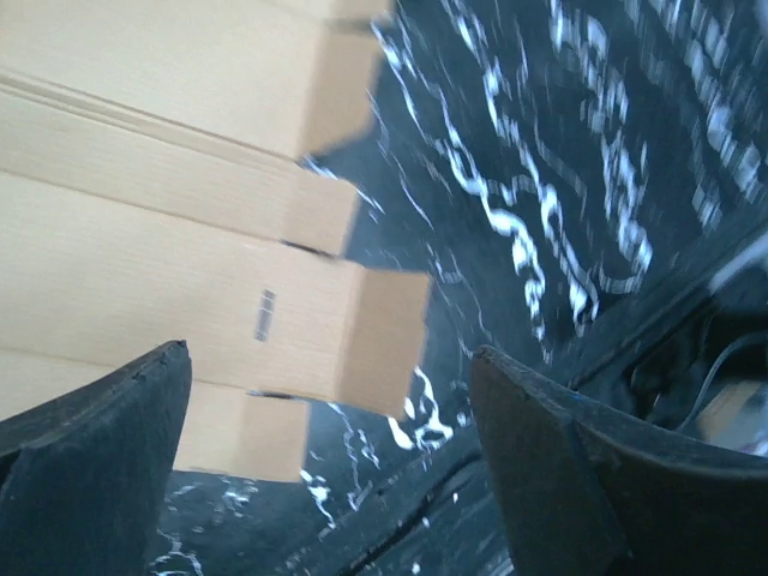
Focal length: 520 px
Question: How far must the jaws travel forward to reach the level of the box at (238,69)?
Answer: Roughly 0.215 meters

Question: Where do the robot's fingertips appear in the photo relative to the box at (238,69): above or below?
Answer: Below

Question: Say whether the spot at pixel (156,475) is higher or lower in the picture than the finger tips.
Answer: Lower

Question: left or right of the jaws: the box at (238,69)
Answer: Left

